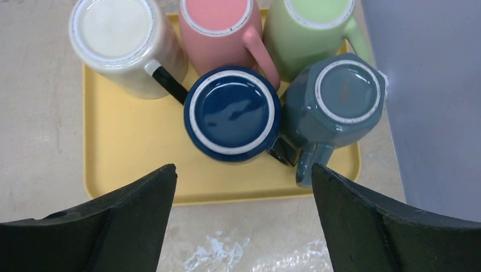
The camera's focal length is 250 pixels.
If someone looks at a mirrored copy of this photo, which side, right or left, should they search for the yellow tray seen at (135, 138)?
Right.
If I push the blue mug seen at (334, 94) from its left side, will it move away from the centre or toward the centre of the photo?
Away from the centre.
If the photo is flipped horizontally, on which side of the blue mug seen at (334, 94) would the cream ceramic mug seen at (124, 42) appear: right or left?
Right.
If you covered the left half of this photo with your hand, would most of the yellow tray seen at (135, 138) still be visible?
No.
